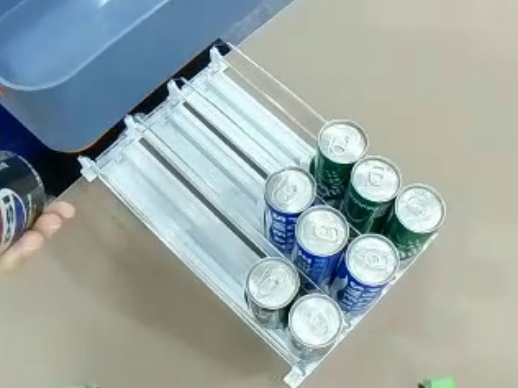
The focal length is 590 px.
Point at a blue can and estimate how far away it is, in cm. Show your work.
Location: (369, 262)
Opposite edges: (343, 258), (381, 288)
Size in pixels = √((381 − 343)² + (288 − 258)²) = 48 px
Real size ≈ 4.6 cm
Distance = focal length × real size / size in pixels = 590 × 4.6 / 48 = 56.5 cm
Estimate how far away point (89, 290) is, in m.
0.683
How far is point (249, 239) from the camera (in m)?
0.701
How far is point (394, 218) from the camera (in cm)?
57.2
